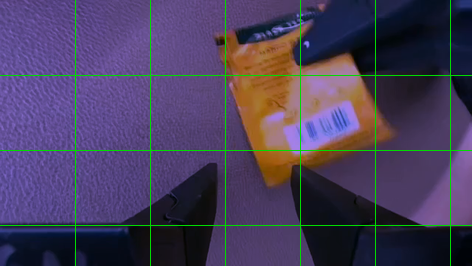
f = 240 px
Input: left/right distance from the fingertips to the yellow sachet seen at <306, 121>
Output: It comes to 0.8 inches to the right.
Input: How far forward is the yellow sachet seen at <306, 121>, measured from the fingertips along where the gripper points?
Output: Roughly 0.3 inches.
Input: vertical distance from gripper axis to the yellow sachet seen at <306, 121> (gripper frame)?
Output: 1.0 inches up relative to the gripper axis.
